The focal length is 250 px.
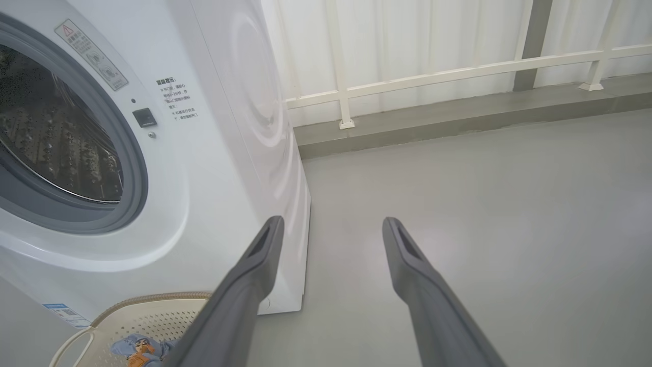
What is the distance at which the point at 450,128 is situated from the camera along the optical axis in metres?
1.088

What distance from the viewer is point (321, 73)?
114.1cm

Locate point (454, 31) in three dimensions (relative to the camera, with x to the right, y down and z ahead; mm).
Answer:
(543, -716, 1019)

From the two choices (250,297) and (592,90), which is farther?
(592,90)

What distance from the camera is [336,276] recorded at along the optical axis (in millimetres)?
629

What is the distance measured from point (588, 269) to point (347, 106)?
3.287ft

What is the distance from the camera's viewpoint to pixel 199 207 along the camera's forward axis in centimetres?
36.9

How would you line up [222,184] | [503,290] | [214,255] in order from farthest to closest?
[503,290] > [214,255] > [222,184]

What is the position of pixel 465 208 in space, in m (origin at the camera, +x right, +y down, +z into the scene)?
(0.416, 0.014, 0.731)

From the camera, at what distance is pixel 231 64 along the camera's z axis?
34.8cm

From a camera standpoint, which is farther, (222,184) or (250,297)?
(222,184)

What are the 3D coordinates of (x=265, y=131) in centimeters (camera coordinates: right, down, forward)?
(-11.2, -13.5, 47.1)

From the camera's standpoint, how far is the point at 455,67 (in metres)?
1.099

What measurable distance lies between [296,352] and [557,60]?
1501mm

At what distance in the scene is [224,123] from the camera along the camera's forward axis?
0.312 metres

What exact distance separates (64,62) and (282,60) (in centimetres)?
97.0

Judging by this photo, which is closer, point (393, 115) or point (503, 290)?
point (503, 290)

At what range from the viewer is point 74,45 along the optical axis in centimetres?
26.1

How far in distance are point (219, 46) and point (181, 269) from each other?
1.223ft

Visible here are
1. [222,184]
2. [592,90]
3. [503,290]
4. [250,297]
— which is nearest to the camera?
[250,297]

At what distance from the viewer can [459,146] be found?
1014 mm

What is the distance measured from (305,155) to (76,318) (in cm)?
93.9

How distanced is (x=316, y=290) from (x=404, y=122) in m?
0.897
